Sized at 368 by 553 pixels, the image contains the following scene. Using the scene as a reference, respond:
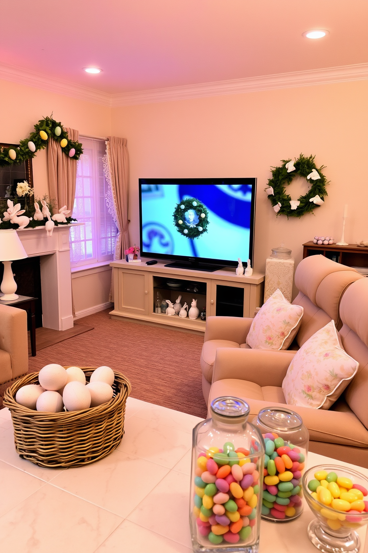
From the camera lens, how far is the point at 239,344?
3.12m

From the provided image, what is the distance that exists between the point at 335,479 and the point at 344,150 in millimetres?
3879

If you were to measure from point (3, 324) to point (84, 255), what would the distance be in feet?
8.08

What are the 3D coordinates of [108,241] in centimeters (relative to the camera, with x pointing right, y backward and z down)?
(-102, -577, -47)

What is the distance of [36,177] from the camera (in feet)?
14.9

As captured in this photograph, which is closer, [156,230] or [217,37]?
[217,37]

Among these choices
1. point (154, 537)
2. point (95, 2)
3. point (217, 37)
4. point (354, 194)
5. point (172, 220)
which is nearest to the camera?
point (154, 537)

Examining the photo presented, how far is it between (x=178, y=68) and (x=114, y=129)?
1.70 meters

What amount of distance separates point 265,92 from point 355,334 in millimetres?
3291

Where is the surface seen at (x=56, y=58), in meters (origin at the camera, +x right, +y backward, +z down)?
(-1.14, -3.83, -1.95)

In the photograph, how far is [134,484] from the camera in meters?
1.14

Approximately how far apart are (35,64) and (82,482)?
403 centimetres

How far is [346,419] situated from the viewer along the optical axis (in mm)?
1782

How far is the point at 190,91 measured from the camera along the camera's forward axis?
192 inches

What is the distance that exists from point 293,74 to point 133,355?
126 inches

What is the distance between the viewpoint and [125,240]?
5707mm

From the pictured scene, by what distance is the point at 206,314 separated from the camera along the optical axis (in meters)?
4.75

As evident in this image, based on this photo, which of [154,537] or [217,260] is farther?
[217,260]

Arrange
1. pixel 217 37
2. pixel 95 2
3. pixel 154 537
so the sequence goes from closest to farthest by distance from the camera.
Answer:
pixel 154 537
pixel 95 2
pixel 217 37

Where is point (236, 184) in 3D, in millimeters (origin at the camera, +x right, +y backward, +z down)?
(559, -4523, -976)

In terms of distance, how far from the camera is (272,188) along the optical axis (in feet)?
14.7

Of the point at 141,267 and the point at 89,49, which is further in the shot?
the point at 141,267

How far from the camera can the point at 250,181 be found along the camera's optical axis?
444 cm
